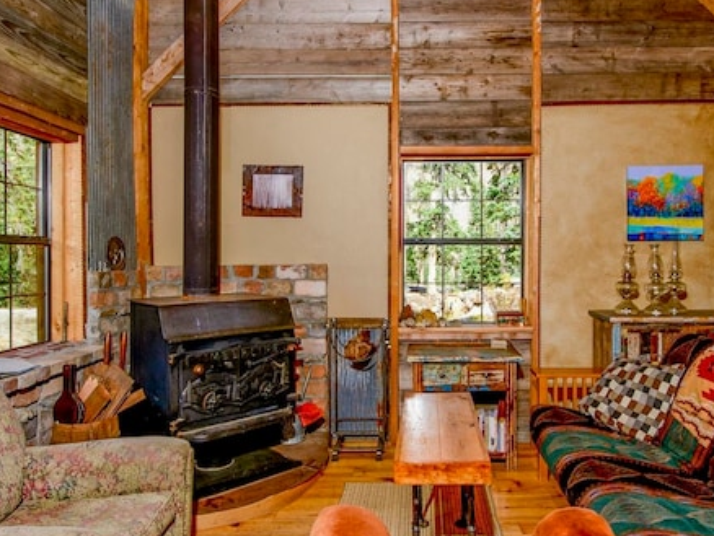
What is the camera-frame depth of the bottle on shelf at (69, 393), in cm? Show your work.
Opposite edges: (68, 364), (68, 424)
Physical size across the view ≈ 28.9 cm
Apparent size = 424 − 364 = 60 px
Focal length ≈ 650 px
Distance = focal length × physical size ÷ apparent size = 650 × 28.9 ÷ 60 = 313.1 cm
